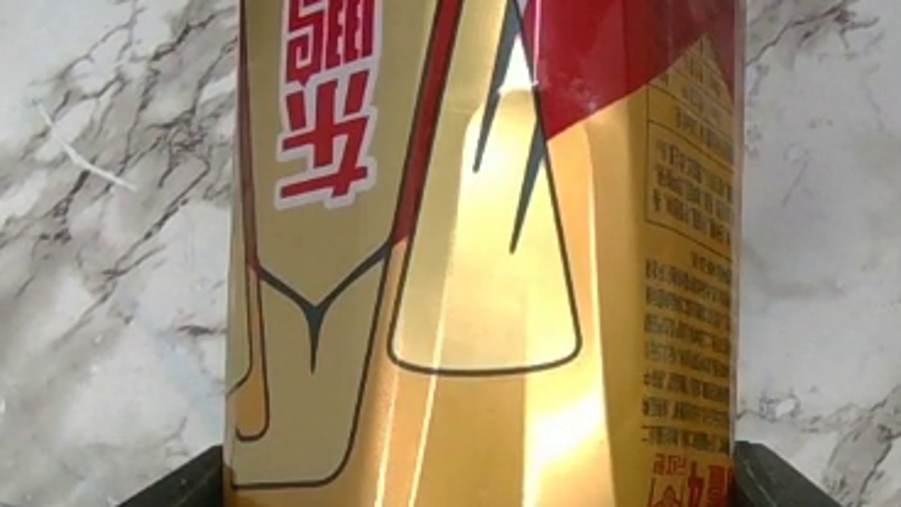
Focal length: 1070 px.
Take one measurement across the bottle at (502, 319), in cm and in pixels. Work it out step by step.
Real size ≈ 6.0 cm
Opposite edges: (230, 312), (732, 326)
Size in the image = √((732 - 230)² + (326 - 312)²) = 502 px
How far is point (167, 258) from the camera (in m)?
0.310
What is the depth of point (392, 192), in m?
0.114
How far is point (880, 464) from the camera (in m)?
0.311
